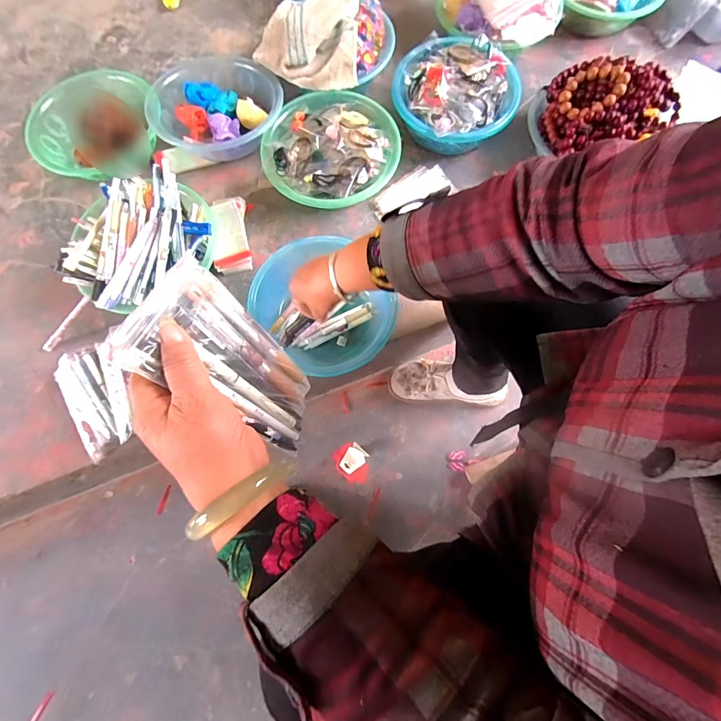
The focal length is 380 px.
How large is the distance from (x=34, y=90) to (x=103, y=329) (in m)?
0.619

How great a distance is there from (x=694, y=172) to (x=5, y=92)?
1216 millimetres

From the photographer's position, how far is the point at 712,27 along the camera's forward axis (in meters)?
0.763

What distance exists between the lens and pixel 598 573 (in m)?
0.196

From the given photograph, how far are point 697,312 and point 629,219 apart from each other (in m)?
0.069

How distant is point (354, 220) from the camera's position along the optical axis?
0.695 m

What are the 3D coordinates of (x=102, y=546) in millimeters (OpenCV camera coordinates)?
(-496, 357, 721)

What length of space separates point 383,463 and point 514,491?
414 mm

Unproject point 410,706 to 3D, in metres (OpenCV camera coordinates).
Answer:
(0.026, 0.185, 0.202)

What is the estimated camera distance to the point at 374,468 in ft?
2.474

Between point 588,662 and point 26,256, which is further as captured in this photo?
point 26,256

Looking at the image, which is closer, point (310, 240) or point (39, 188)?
point (310, 240)

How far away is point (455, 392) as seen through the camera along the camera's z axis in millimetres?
730

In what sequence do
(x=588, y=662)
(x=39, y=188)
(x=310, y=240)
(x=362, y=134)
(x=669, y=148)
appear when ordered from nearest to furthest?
(x=588, y=662) → (x=669, y=148) → (x=310, y=240) → (x=362, y=134) → (x=39, y=188)

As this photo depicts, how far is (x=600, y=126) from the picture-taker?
0.594 metres

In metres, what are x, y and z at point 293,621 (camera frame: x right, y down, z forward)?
(-0.037, 0.144, 0.207)

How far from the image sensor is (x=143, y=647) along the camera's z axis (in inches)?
26.67

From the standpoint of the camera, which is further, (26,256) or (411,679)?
(26,256)

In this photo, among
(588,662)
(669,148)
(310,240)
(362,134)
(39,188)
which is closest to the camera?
(588,662)

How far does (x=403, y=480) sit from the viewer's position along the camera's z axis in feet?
2.462

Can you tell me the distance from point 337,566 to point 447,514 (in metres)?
0.567

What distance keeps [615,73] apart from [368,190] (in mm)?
411

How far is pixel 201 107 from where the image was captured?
2.311ft
